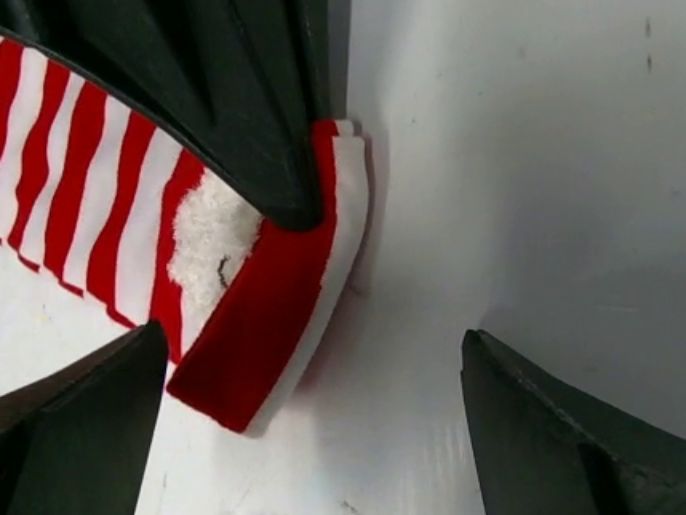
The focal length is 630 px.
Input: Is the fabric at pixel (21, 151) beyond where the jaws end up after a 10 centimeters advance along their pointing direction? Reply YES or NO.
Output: YES
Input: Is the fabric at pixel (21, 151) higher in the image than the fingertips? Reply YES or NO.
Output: YES
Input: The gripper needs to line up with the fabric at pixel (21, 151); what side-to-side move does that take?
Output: left by 12.9 centimeters
